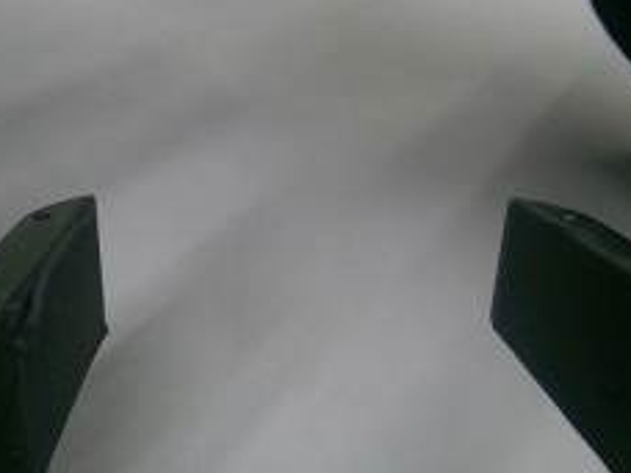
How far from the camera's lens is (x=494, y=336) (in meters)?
0.186

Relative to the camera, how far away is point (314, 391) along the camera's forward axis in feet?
0.493

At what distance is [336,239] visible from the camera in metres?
0.179

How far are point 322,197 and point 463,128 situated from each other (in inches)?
3.10

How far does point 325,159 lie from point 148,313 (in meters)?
0.081

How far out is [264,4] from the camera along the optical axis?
0.739ft

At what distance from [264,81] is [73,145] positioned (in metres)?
0.072

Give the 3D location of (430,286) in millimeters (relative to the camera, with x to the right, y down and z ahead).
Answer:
(34, 15, 186)

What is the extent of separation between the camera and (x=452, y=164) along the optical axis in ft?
0.725

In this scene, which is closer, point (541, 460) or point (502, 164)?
point (541, 460)

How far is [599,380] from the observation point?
86 millimetres

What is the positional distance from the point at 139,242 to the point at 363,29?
141 millimetres

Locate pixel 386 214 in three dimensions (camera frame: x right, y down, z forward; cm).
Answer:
(2.1, -0.7, 19.4)

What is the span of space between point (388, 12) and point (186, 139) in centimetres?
12.6

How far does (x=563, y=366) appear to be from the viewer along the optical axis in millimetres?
92

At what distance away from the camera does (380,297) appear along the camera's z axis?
6.90 inches

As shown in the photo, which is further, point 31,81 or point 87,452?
point 31,81

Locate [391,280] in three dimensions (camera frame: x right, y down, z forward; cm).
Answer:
(2.1, 1.3, 18.0)

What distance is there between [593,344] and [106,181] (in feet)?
0.392

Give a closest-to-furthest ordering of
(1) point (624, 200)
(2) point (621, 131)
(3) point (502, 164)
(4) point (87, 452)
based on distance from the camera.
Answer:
(4) point (87, 452)
(3) point (502, 164)
(1) point (624, 200)
(2) point (621, 131)

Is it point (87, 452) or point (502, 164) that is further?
point (502, 164)

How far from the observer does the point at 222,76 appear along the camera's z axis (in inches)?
7.69

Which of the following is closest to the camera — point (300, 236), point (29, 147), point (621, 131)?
point (29, 147)
